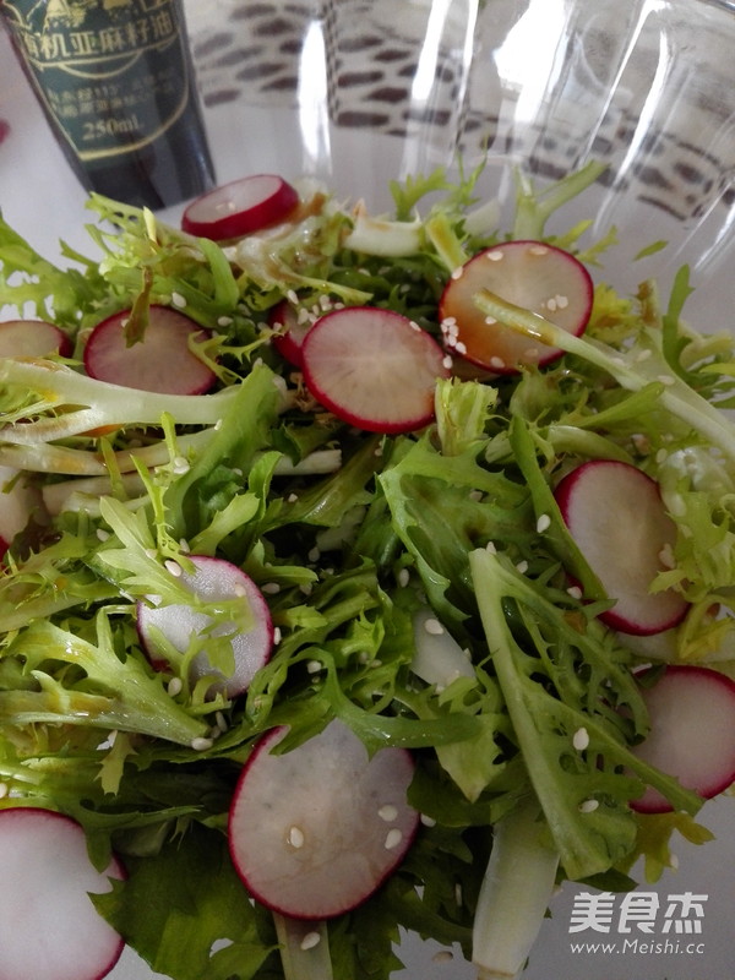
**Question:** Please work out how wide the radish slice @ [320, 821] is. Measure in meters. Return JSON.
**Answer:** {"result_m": 0.029}

